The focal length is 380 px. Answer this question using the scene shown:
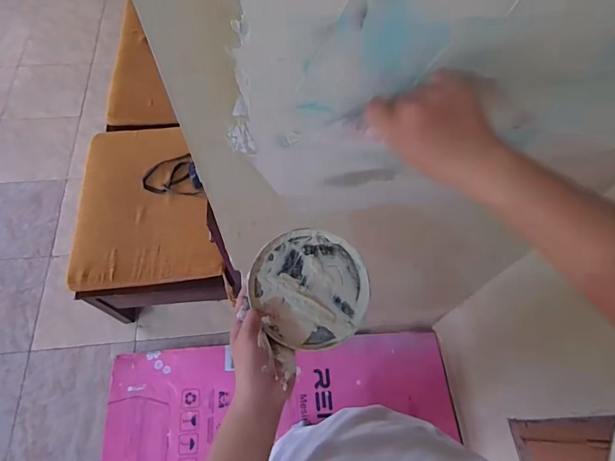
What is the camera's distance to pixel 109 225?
126.9cm

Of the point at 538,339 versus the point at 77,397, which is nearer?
the point at 538,339

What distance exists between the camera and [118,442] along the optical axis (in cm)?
129.0

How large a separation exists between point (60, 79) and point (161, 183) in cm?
122.6

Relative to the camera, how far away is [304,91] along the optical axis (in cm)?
41.4

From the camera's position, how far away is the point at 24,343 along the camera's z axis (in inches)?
56.46

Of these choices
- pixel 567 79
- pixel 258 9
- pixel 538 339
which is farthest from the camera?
pixel 538 339

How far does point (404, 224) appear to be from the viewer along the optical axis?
1.345 metres

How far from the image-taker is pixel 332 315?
0.485 metres

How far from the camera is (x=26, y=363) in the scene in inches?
55.82

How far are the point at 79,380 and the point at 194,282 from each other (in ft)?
2.104

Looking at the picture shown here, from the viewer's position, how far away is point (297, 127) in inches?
18.32

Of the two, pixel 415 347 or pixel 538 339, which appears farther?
pixel 415 347

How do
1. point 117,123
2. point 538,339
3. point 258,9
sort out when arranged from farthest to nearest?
point 117,123 → point 538,339 → point 258,9

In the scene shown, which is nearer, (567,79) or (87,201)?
(567,79)

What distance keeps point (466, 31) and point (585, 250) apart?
0.251 metres

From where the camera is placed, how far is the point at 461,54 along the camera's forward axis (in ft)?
1.388

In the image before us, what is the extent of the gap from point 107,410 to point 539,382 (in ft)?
4.685

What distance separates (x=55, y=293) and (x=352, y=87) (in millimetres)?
1573

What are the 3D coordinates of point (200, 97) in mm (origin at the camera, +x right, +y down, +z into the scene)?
(-114, -141, 408)

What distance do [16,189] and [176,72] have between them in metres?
1.728

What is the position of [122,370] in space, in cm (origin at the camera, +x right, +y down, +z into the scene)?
(-67.3, 51.0, 139.7)

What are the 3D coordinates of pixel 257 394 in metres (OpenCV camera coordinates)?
(-0.053, 0.174, 0.407)
